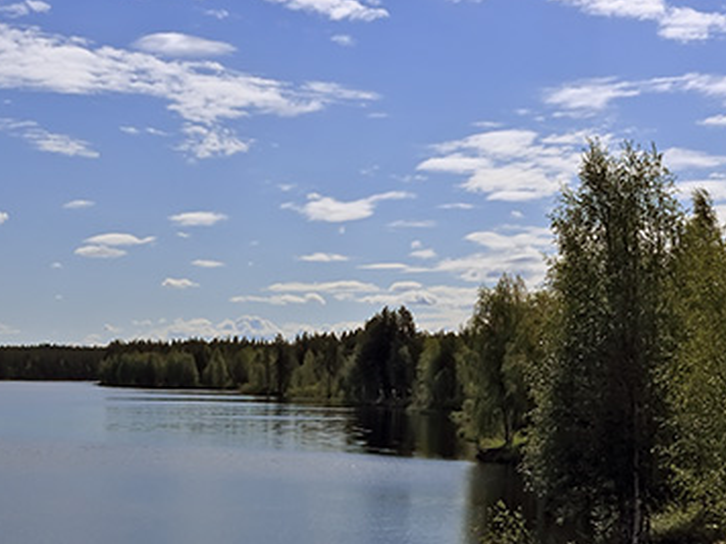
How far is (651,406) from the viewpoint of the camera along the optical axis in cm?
3794

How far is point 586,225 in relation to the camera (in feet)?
130

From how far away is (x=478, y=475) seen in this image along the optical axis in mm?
74945

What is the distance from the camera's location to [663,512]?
40.4 m

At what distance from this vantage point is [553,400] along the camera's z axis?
38795mm

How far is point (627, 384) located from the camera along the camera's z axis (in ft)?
125

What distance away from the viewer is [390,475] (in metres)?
74.7

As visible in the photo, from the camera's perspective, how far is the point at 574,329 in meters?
38.5

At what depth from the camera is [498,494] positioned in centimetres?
6496
